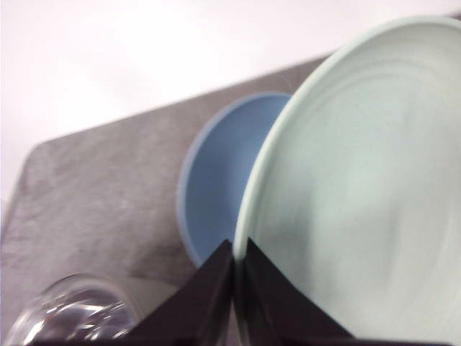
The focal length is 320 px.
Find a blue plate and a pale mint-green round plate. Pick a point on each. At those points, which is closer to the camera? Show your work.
Blue plate: at (223, 151), depth ≈ 30.7 cm
Pale mint-green round plate: at (351, 205), depth ≈ 15.7 cm
Comparison: 15.7 < 30.7
Answer: pale mint-green round plate
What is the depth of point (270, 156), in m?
0.113
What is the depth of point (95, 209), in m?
0.633
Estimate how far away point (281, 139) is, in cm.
12.1
